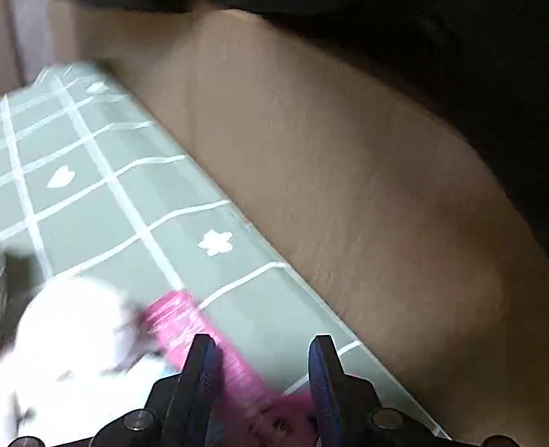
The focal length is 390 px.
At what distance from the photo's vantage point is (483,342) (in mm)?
98

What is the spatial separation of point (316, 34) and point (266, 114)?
0.04m

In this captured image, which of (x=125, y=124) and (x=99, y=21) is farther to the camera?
(x=99, y=21)

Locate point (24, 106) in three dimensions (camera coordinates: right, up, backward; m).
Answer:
(-0.198, 0.097, -0.253)

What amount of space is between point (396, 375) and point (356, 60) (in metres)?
0.11

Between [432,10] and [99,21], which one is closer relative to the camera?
[432,10]

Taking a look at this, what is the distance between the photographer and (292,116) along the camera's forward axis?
5.30 inches

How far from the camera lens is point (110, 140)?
222mm

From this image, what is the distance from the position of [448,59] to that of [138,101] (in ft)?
0.78

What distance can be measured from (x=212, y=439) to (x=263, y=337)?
0.05 metres

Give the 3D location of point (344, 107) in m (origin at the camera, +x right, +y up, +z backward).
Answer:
(0.021, 0.035, -0.113)

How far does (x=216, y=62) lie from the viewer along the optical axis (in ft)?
0.53

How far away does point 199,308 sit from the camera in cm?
14.9

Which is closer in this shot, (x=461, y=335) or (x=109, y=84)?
(x=461, y=335)

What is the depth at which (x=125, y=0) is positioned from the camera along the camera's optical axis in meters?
0.17

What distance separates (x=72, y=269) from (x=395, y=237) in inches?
5.31

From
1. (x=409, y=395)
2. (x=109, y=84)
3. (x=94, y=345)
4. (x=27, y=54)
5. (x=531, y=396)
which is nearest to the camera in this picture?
(x=531, y=396)

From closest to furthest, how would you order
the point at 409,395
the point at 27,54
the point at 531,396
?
the point at 531,396, the point at 409,395, the point at 27,54

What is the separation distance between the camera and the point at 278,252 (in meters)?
0.17

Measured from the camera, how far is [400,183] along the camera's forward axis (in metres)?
0.11

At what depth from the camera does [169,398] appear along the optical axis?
86mm

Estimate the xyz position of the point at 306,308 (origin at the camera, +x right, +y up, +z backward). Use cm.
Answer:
(1.3, -3.4, -15.4)

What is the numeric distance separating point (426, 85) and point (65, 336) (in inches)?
4.98
